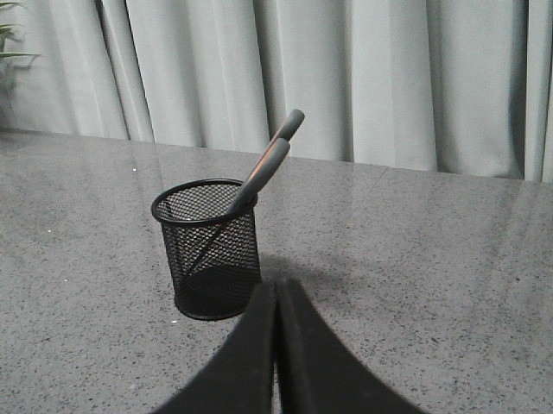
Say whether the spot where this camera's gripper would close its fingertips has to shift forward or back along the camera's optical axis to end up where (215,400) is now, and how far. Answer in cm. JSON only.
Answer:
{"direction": "back", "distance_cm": 5.4}

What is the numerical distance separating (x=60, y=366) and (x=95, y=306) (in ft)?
0.230

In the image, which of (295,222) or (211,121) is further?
(211,121)

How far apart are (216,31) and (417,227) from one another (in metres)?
0.458

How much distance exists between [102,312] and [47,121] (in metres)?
0.803

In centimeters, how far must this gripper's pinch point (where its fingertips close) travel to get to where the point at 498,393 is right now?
23.5

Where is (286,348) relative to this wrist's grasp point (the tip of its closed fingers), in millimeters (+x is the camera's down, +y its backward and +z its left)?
(-1, 30, -1)

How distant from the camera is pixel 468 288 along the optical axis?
37.9 centimetres

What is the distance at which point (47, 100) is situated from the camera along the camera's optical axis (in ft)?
3.238

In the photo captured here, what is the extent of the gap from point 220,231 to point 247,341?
25.1 cm

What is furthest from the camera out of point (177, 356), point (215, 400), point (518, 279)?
point (518, 279)

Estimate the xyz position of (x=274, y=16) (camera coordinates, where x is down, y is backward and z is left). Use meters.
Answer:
(-0.290, -0.681, 0.009)

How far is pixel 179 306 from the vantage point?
0.375 m

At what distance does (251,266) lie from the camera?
36.4 centimetres

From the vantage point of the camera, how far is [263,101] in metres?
0.738

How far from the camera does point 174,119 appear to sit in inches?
32.62

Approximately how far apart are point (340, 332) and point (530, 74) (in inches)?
16.94

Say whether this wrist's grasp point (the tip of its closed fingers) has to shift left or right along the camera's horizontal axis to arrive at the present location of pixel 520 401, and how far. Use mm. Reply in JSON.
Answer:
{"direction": "right", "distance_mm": 153}

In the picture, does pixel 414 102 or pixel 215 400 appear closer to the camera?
pixel 215 400

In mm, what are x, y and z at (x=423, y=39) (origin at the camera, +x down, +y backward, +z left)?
(-217, -582, -197)

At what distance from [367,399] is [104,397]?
0.292 metres

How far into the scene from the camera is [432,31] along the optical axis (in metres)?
0.596

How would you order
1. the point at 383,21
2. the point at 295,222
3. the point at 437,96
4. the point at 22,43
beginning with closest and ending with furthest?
the point at 295,222 < the point at 383,21 < the point at 437,96 < the point at 22,43

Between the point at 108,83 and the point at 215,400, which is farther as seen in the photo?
the point at 108,83

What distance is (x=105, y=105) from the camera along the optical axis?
0.893 m

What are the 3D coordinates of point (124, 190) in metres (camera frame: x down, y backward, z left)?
(-0.012, -0.648, 0.236)

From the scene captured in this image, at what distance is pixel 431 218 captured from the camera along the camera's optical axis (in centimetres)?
50.1
